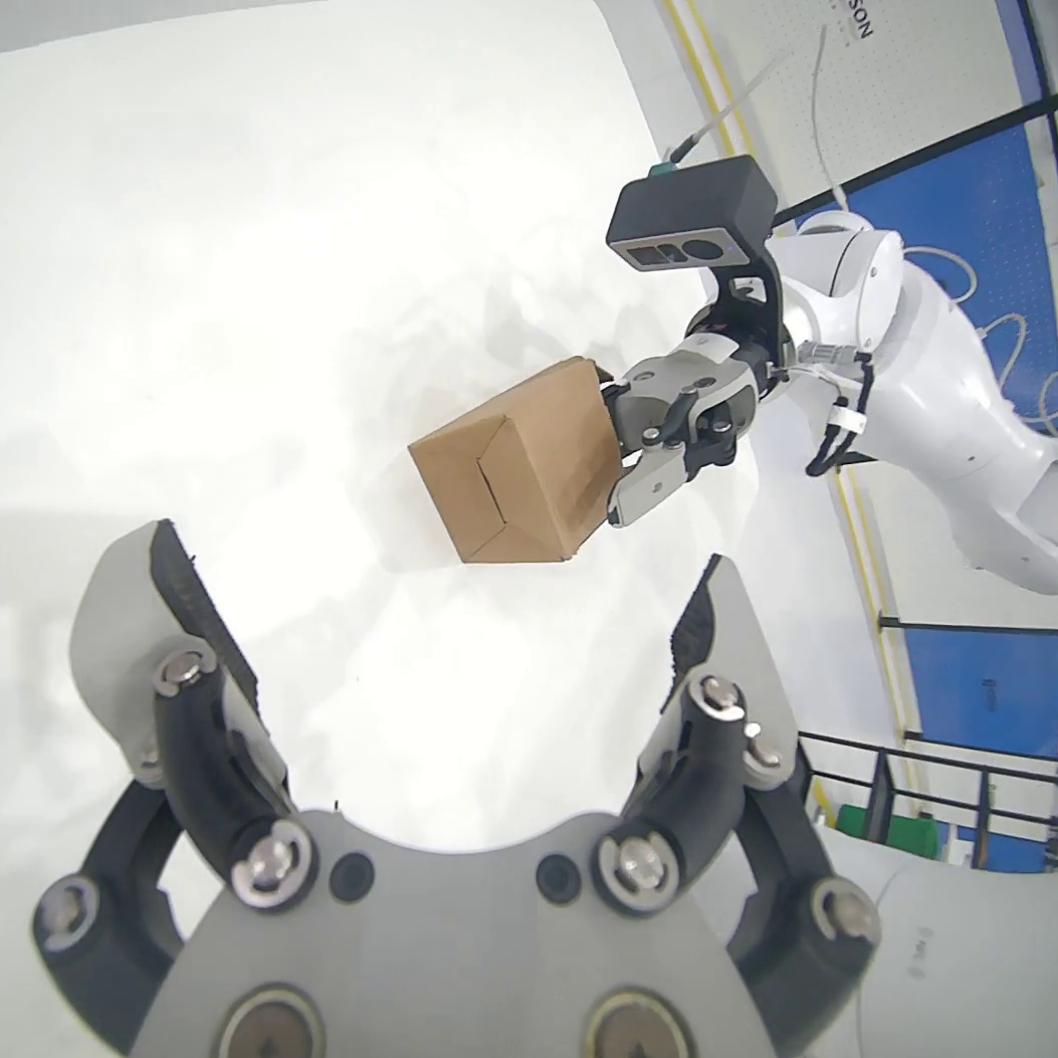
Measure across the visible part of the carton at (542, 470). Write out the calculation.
Actual size ≈ 11.0 cm
Edge pixels: (442, 520), (615, 435)
Apparent size = √((615 - 442)² + (520 - 435)²) = 193 px
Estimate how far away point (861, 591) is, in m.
3.045
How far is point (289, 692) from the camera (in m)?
0.225
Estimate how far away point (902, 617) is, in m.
2.993
